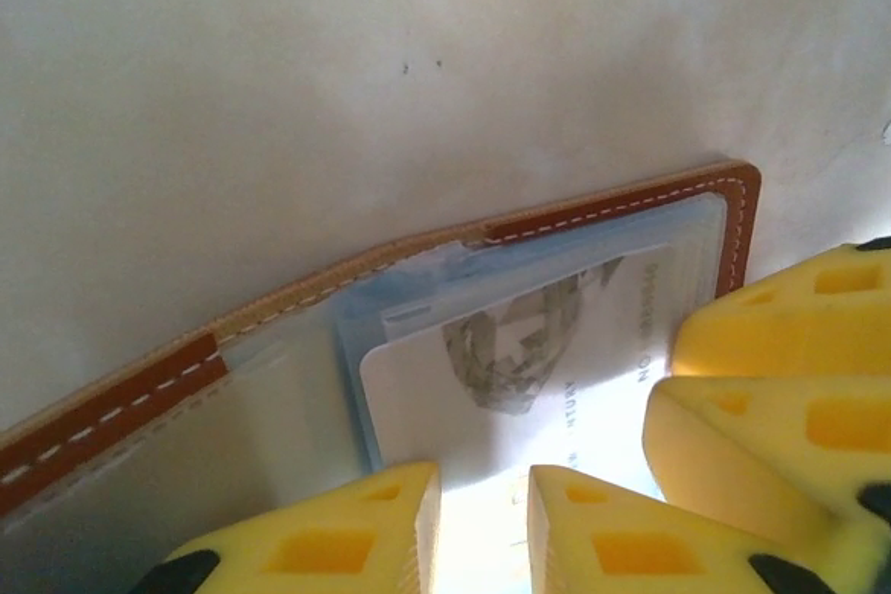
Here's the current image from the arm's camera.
Prompt: on the wrist cam picture how far up or down is the card holder at [241, 419] from where the fingers aim
(in meters) Round it. Reply in plain English.
Response: Estimate: 0.02 m up.

Prompt: Which way in the onboard image, up or down, gets the tool pointing at the white credit card at [539, 378]? Reply in plain English.
Response: Up, in its own frame.

Prompt: From the fingertips, how far forward (along the gripper axis) is the white credit card at [539, 378]? (in meters) Round it. Reply in plain English.
Response: 0.01 m more.

Prompt: what sideways move puts the gripper in line with the card holder at [241, 419]? (in meters) Round it. Reply in plain English.
Response: I'd say 0.03 m to the left.

Prompt: lateral offset of the white credit card at [539, 378] from the gripper fingers? (in meters) Round it. Reply in plain English.
Response: That's 0.01 m to the right.

